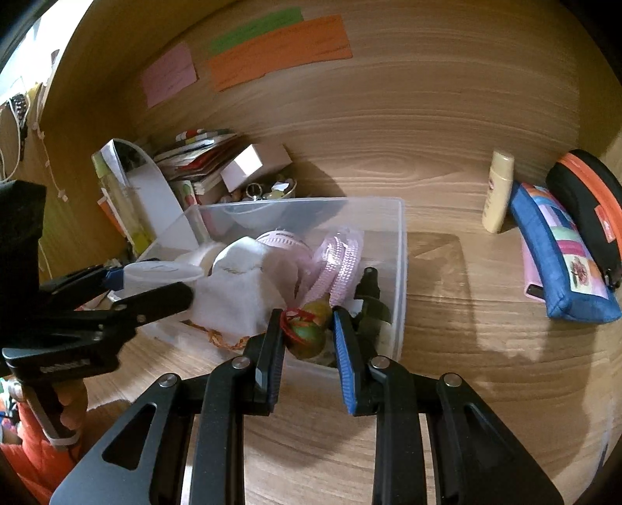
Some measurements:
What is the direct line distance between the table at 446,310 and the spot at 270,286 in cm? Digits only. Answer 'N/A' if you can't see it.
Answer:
15.6
